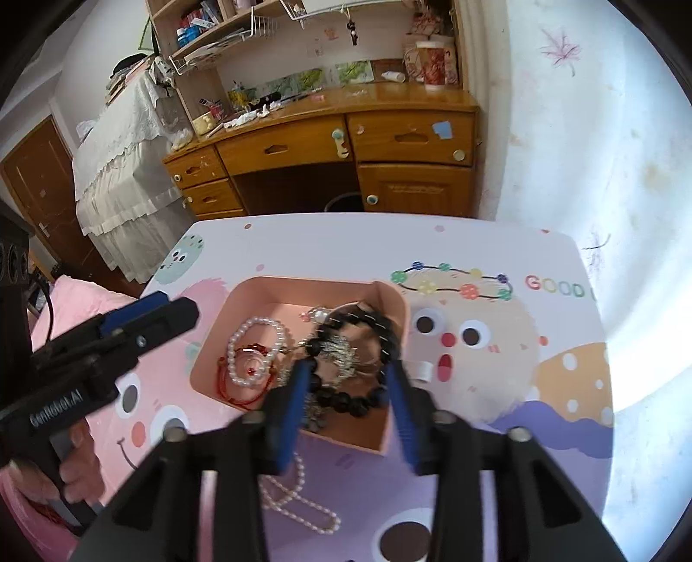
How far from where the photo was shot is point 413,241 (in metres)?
0.302

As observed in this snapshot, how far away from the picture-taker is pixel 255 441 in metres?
0.068

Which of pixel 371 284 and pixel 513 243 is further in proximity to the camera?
pixel 513 243

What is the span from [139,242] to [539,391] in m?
1.786

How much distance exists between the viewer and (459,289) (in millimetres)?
251

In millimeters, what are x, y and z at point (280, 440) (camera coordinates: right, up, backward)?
(-20, -43, -69)

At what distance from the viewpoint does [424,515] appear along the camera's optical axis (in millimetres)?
139

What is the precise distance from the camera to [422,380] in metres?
0.205

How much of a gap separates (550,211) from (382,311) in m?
0.298

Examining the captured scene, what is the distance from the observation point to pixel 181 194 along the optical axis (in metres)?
1.033

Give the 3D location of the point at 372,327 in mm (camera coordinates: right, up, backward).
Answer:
(21, -26, -223)

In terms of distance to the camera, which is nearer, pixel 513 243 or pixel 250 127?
pixel 513 243

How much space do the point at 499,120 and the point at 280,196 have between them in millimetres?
978

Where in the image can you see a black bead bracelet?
[350, 368]

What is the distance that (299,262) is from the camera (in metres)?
0.320

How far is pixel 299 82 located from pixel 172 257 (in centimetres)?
106.3

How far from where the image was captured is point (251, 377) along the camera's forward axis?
0.228 meters

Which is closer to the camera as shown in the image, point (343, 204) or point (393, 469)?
point (393, 469)
